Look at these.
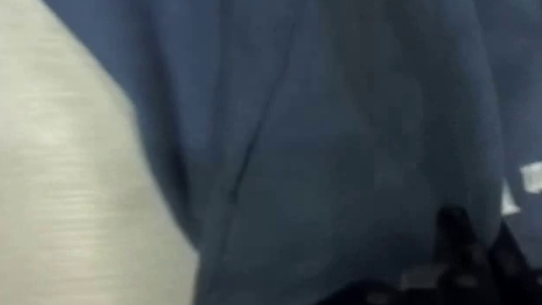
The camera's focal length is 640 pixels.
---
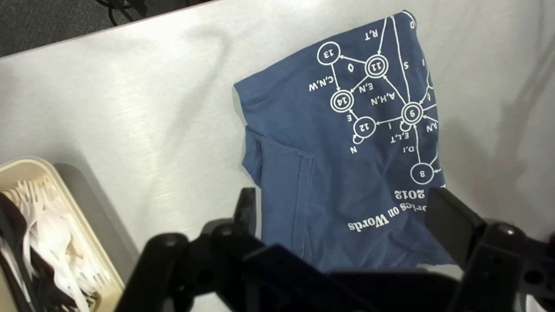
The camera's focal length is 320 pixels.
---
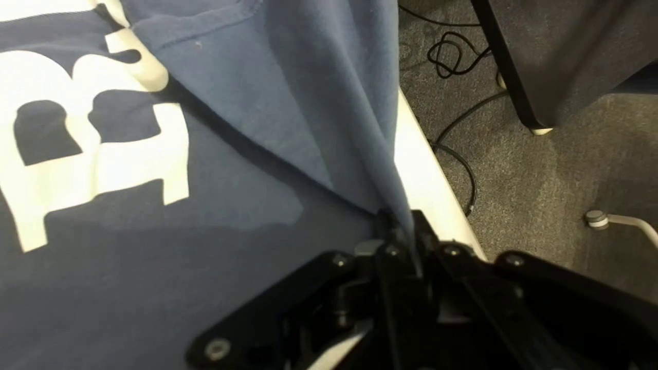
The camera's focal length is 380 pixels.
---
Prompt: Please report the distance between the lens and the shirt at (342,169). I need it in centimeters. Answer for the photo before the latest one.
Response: 40.2

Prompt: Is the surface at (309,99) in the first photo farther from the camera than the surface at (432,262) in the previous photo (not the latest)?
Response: no

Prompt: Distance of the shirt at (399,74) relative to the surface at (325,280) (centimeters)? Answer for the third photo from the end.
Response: 6.6

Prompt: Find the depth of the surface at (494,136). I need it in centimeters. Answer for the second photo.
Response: 45.1

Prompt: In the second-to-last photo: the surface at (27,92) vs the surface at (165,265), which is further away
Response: surface at (27,92)

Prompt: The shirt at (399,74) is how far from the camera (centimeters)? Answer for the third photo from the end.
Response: 17.1

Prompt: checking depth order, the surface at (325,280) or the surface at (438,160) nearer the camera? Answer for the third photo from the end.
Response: surface at (438,160)

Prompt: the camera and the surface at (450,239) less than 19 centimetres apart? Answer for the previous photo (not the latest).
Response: yes

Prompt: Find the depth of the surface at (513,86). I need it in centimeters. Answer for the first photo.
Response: 18.9

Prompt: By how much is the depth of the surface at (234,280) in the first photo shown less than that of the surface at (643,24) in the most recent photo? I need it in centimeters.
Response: 9.4

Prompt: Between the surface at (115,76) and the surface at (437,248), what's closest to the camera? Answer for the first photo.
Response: surface at (437,248)

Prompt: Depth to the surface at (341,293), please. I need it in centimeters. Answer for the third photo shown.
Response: 11.6

